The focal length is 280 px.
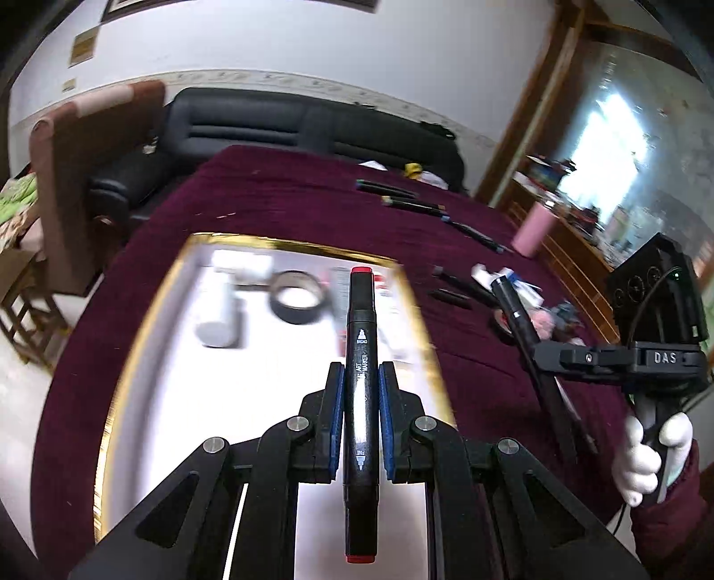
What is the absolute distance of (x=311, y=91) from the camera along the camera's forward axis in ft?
4.031

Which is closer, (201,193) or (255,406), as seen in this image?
(255,406)

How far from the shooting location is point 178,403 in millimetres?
160

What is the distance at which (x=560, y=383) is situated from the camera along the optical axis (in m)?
0.308

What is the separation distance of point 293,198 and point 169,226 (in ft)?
0.698

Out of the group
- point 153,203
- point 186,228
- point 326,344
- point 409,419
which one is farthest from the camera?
point 153,203

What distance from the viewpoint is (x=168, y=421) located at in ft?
0.482

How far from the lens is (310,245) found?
0.289 metres

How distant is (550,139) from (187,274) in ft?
5.898

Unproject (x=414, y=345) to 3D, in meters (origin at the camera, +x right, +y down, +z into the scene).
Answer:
(0.052, 0.039, 0.240)

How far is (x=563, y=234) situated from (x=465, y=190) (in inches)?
31.96

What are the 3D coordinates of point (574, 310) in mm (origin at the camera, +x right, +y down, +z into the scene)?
(398, 15, 382)

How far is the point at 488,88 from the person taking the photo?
1234 millimetres

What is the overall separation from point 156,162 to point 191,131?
0.264m

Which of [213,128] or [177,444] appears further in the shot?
[213,128]

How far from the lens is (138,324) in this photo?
185mm

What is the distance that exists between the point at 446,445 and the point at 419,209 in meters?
0.541

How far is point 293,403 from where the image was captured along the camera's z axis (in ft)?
0.646

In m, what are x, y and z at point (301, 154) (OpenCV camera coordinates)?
(-0.140, -0.373, 0.607)

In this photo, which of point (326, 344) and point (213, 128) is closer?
point (326, 344)

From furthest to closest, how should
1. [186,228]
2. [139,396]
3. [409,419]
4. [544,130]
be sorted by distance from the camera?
[544,130], [186,228], [139,396], [409,419]

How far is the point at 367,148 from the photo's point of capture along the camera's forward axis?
1.327m

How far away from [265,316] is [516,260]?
565mm
